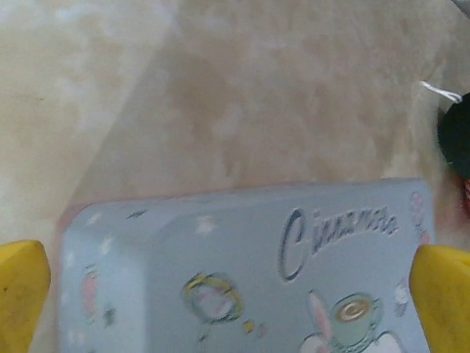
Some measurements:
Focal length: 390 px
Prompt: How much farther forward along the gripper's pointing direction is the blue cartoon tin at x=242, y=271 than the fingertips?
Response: 1.5 centimetres more.

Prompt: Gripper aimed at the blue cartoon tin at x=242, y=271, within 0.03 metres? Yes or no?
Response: Yes.

